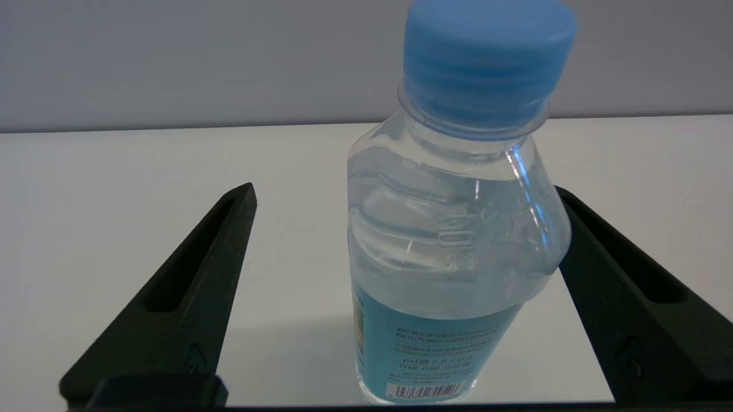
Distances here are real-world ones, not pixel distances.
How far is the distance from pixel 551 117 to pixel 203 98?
1.079 feet

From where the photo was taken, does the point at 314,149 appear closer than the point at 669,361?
No

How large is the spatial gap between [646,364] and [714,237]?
270 mm

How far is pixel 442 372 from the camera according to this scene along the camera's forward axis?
0.13m

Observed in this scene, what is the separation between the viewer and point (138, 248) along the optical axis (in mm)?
242

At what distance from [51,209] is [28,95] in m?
0.12

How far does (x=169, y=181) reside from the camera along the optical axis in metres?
0.29

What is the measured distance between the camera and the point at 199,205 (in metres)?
0.27

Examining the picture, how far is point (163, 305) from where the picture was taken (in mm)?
77

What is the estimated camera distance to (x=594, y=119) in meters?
0.36

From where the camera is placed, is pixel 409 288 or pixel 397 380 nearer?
pixel 409 288

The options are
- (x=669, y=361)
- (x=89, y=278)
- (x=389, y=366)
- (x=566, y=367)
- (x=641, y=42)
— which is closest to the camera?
(x=669, y=361)

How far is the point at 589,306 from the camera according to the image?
0.09 metres

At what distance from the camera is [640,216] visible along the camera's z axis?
0.905ft

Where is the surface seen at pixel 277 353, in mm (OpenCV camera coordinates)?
(-51, 76, 196)

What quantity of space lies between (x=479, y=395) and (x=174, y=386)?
16.7 cm

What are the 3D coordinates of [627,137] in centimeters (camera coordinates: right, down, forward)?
(24.2, -7.0, 34.6)

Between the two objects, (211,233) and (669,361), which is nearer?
(669,361)

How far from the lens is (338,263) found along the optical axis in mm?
237

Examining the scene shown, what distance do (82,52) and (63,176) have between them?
0.319 feet

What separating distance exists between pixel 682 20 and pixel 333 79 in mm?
295

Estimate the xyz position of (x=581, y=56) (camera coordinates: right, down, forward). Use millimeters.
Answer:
(184, -135, 321)

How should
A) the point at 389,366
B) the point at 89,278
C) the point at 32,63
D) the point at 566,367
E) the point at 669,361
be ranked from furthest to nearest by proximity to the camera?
the point at 32,63, the point at 89,278, the point at 566,367, the point at 389,366, the point at 669,361
